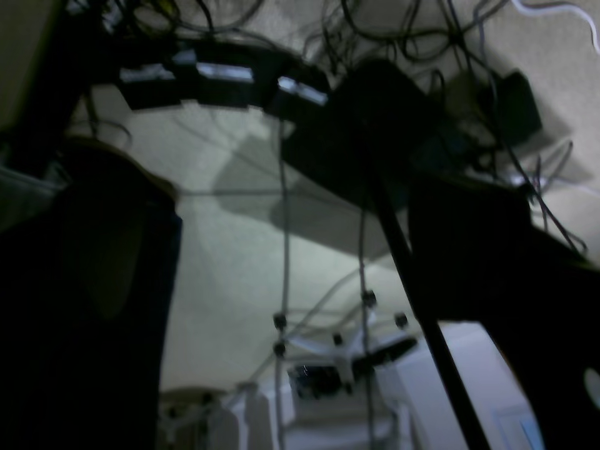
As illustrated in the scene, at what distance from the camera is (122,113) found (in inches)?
8.35

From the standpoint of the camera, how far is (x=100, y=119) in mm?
212

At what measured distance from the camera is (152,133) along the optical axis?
0.226 meters

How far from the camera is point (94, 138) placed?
8.70 inches

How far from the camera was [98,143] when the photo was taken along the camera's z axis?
22.4cm

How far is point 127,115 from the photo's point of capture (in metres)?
0.214

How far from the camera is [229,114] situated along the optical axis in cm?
22.3
